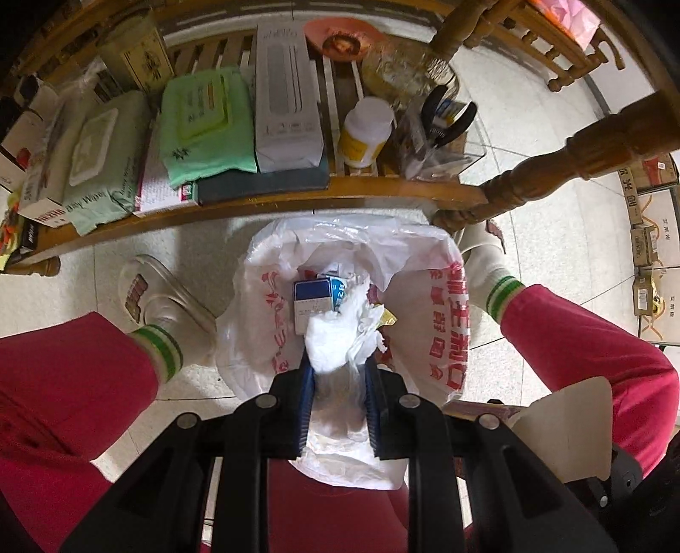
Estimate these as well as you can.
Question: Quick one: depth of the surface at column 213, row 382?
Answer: approximately 16.4 inches

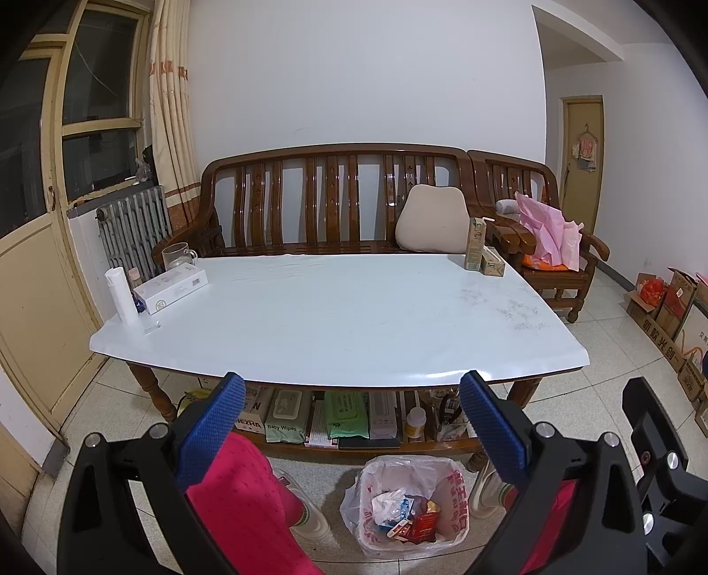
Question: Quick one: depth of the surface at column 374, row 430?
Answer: approximately 23.1 inches

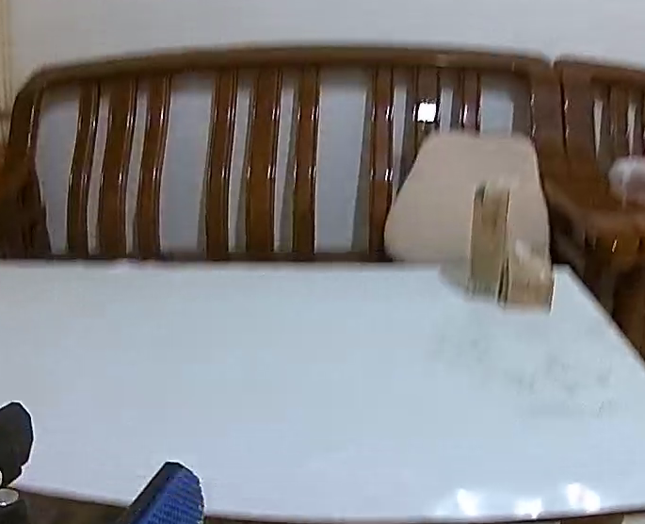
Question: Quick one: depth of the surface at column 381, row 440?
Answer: approximately 16.7 inches

